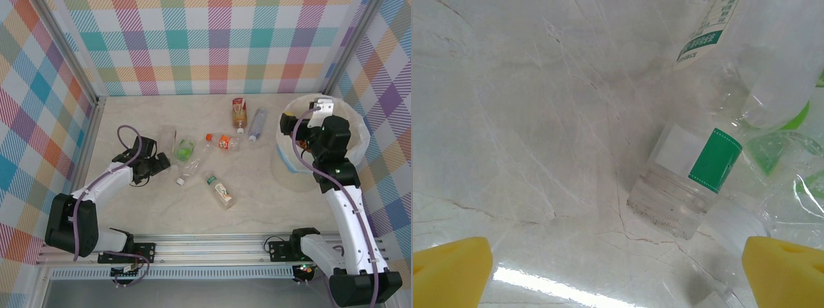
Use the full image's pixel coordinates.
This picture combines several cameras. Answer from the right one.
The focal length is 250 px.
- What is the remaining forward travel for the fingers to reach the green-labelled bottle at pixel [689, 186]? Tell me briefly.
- Approx. 0.033 metres.
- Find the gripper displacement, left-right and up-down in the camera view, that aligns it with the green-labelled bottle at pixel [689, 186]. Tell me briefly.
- Translate 0.035 metres to the right and 0.006 metres up.
